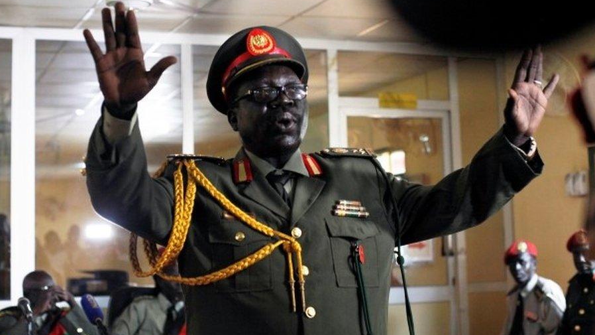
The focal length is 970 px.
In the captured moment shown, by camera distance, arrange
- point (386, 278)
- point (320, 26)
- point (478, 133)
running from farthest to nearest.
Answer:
point (320, 26), point (478, 133), point (386, 278)

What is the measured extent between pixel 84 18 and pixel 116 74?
5.00m

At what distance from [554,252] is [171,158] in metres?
5.35

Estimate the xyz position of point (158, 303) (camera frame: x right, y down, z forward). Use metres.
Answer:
(-0.79, 0.76, 5.44)

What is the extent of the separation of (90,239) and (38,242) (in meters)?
0.38

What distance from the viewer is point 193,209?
1732mm

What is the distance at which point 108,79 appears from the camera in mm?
1251

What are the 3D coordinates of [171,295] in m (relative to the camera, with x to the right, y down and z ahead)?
(-0.71, 0.72, 5.46)

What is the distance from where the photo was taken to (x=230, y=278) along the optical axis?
5.47ft

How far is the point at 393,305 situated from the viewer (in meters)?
6.91

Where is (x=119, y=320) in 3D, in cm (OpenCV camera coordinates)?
(-98, 84, 533)

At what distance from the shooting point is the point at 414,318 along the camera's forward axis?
690cm

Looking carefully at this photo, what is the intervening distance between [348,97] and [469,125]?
1359 millimetres

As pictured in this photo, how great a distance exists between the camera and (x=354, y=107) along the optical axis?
6.85 m

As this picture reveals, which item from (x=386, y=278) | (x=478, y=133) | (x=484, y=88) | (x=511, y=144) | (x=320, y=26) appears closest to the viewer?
(x=484, y=88)

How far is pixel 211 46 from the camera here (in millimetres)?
6605

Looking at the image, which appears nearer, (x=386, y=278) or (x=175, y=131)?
(x=386, y=278)

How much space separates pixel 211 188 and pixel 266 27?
0.34 metres

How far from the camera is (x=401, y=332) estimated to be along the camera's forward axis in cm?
695

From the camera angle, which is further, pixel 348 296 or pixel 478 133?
pixel 478 133

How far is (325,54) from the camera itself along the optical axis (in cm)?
685

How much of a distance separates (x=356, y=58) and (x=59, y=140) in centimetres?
212

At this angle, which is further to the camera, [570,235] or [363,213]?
[570,235]
